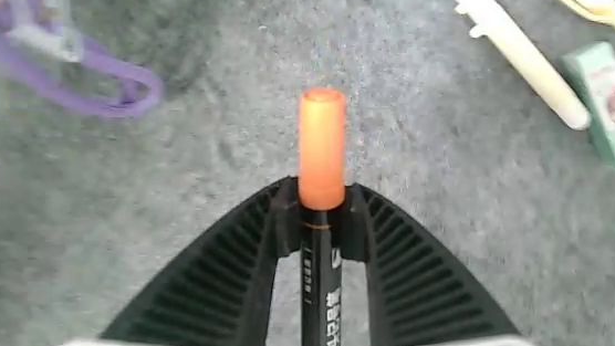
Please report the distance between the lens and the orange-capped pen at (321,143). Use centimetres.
12 centimetres
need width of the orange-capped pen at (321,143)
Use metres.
0.01 metres
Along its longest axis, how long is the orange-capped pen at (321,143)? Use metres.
0.03 metres
